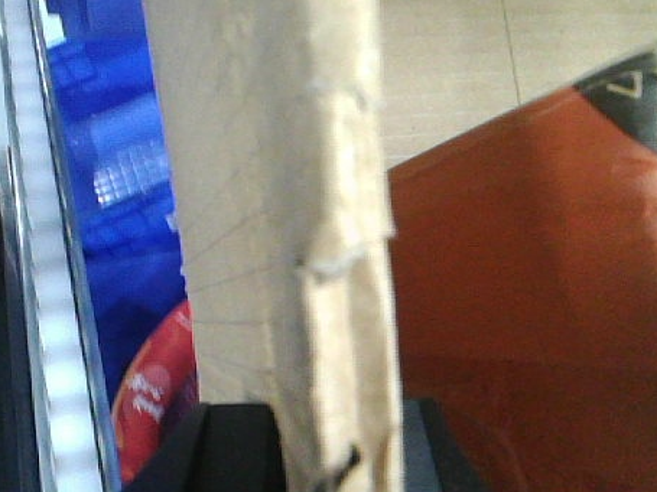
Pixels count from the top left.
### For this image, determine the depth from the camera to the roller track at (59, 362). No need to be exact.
Around 44 centimeters

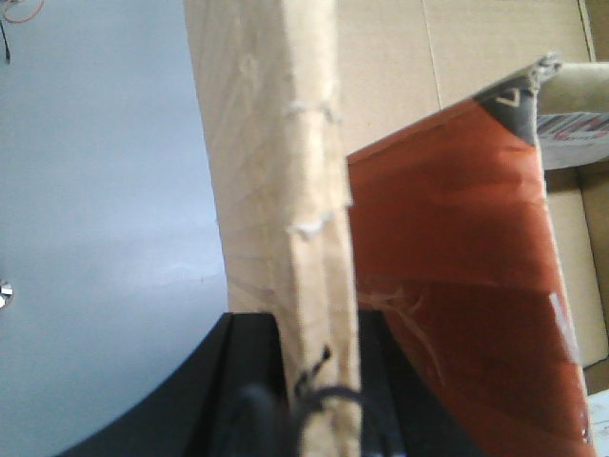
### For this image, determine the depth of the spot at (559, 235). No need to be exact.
Around 31 centimeters

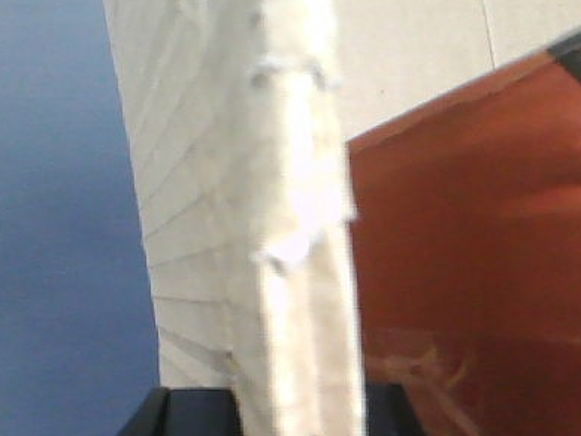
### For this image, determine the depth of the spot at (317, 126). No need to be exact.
Around 8 centimeters

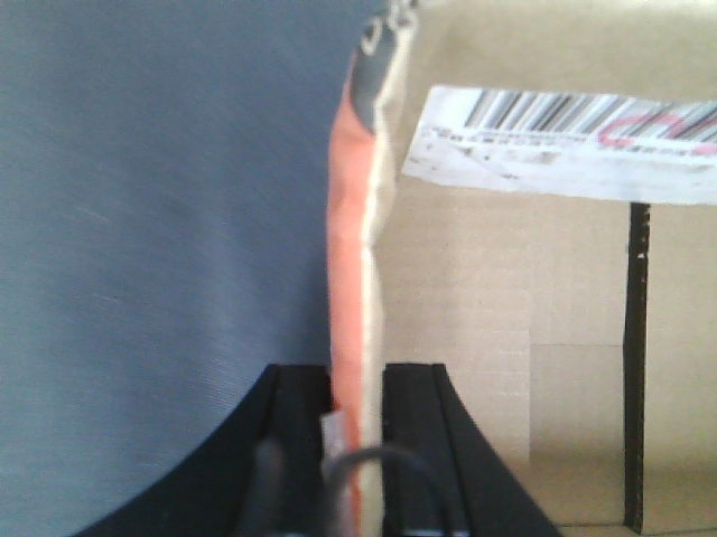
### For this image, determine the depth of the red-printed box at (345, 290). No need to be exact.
Around 9 centimeters

